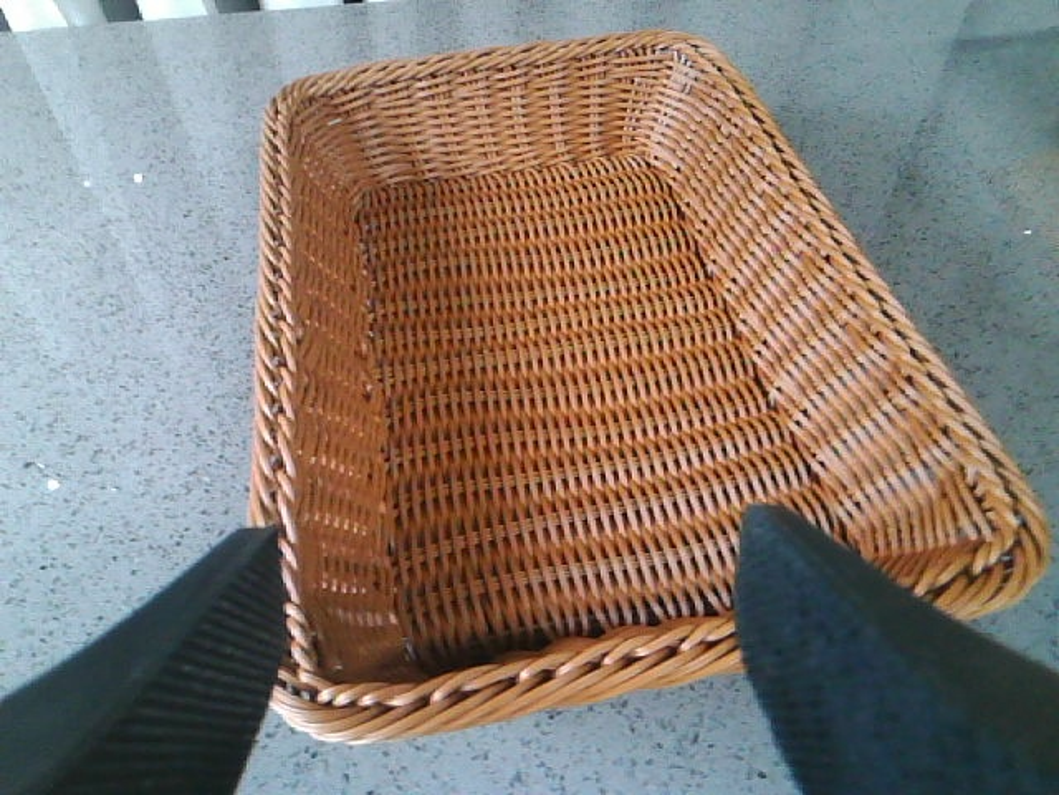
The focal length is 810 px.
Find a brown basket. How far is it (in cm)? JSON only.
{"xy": [575, 322], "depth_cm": 37.7}
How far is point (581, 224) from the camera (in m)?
0.420
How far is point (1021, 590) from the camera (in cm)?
23.4
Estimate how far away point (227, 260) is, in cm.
42.1
